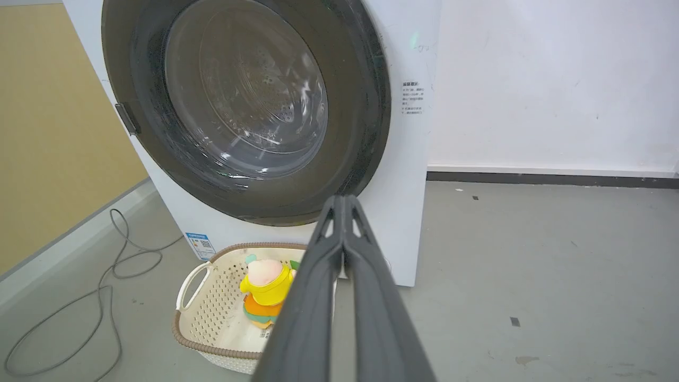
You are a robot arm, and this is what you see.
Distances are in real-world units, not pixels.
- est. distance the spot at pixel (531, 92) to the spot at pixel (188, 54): 92.1 cm
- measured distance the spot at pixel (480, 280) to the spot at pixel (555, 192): 51.4 cm
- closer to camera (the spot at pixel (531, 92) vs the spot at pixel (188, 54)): the spot at pixel (188, 54)
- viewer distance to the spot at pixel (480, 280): 64.7 cm
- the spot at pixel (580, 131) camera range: 81.3 cm
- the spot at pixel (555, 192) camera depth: 88.6 cm
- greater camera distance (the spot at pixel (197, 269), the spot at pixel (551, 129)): the spot at pixel (551, 129)
